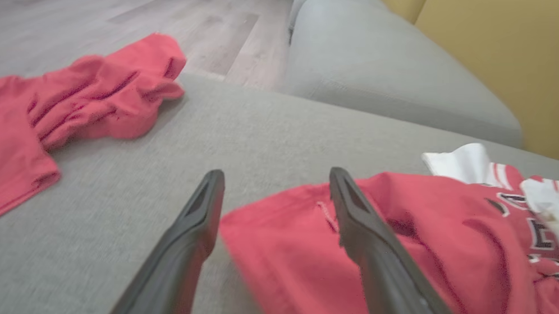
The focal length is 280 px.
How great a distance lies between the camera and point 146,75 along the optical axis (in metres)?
0.271

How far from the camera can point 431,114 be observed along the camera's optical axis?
61.3cm

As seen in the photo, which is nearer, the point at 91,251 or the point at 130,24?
the point at 91,251

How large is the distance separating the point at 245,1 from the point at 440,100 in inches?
92.21

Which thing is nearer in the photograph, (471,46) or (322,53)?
(322,53)

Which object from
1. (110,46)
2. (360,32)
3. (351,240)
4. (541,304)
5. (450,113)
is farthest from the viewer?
(110,46)

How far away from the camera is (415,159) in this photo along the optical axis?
0.329 m

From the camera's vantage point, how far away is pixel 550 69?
66.2cm

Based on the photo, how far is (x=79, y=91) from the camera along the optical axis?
0.251 meters

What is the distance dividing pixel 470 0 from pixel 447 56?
38.5cm

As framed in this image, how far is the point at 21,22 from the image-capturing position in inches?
48.16

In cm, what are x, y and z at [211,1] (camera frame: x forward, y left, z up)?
(219.7, 55.6, 127.5)

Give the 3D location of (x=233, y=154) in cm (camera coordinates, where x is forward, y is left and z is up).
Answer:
(27.1, 4.5, 0.3)

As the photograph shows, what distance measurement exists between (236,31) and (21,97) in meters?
1.697

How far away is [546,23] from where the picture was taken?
700mm

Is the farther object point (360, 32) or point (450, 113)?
point (360, 32)

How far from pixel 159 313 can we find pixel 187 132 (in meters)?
0.243

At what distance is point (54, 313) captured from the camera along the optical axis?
147 millimetres

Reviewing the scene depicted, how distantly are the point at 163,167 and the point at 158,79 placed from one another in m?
0.099

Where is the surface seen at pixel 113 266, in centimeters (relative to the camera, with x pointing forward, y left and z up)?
(17.1, 10.6, -7.0)

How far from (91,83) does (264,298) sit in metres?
0.252

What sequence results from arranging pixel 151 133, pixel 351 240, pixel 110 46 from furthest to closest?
pixel 110 46
pixel 151 133
pixel 351 240

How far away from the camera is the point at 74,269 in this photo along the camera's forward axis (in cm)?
16.5
